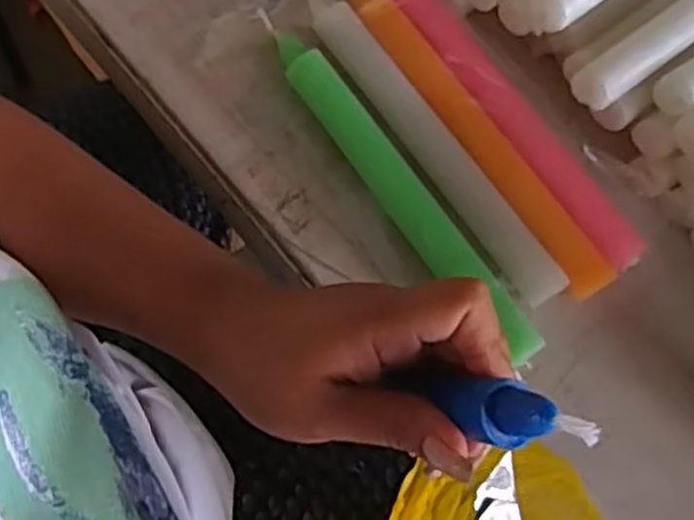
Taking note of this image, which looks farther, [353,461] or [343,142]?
[353,461]

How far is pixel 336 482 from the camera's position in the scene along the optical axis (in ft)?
1.63

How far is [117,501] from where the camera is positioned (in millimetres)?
252

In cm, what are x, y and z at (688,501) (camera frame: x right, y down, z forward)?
(15.9, 11.4, 37.8)

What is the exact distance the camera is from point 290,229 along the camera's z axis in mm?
386

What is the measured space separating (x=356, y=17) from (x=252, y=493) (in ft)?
0.93

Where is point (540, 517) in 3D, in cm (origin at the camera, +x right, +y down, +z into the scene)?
(8.7, 11.9, 36.2)

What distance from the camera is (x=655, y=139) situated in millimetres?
403

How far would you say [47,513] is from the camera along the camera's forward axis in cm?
23.4

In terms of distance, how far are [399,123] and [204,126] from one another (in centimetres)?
10.3

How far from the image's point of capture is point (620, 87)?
0.38 metres

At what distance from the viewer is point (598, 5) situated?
397 mm

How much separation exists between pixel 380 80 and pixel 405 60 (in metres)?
0.02

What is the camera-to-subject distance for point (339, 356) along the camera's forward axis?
270 millimetres

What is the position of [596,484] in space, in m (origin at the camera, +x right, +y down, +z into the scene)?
(0.116, 0.105, 0.372)

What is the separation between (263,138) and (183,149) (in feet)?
0.15

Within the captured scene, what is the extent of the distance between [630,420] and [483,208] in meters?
0.12

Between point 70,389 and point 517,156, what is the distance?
0.25 m

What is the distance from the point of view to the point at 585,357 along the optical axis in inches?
15.41
